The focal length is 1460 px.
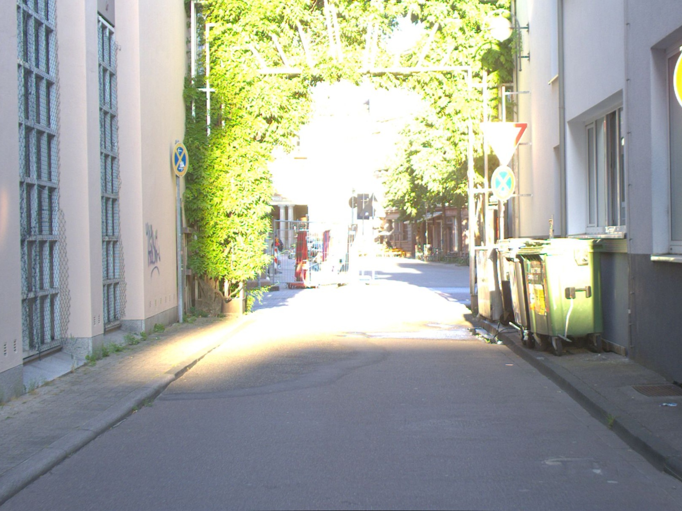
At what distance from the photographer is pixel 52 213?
54.2ft

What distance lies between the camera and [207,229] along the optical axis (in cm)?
2756

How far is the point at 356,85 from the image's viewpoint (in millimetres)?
27222

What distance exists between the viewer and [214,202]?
27.0 meters

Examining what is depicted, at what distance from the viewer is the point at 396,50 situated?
92.2 feet

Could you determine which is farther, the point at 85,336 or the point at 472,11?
the point at 472,11

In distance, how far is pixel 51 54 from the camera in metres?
16.3

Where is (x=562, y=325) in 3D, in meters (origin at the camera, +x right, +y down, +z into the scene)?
(2.58, 0.81, 17.03)

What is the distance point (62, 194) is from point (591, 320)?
6250mm

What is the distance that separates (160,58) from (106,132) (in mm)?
4926

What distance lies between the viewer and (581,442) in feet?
35.9

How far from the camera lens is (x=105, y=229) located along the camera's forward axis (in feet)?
56.7

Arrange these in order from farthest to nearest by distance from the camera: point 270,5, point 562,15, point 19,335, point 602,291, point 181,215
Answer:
1. point 270,5
2. point 181,215
3. point 562,15
4. point 602,291
5. point 19,335

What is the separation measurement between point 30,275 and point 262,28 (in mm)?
14628

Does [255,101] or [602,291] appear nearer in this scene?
[602,291]

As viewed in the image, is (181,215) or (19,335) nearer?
(19,335)

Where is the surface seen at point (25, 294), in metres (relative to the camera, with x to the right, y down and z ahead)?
(-2.83, 0.35, 13.13)

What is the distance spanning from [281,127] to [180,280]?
4.86 m

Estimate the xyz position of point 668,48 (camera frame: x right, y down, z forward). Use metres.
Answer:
(3.14, -1.97, 13.94)

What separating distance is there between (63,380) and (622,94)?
711 cm

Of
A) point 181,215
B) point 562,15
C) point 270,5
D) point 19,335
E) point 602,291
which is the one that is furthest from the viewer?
point 270,5

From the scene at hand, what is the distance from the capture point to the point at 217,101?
2767 cm

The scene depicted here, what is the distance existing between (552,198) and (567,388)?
32.0 ft
